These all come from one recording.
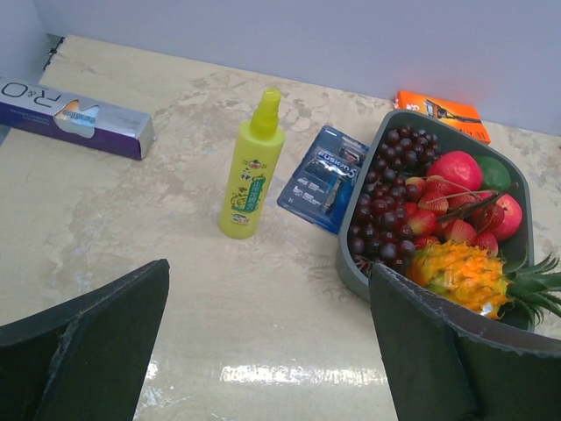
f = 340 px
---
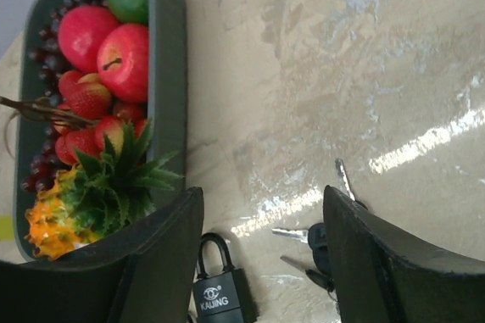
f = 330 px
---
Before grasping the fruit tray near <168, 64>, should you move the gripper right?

no

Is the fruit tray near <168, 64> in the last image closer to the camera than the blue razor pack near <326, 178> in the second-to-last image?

yes

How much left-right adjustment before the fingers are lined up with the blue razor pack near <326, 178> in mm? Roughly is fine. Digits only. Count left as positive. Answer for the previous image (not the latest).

-70

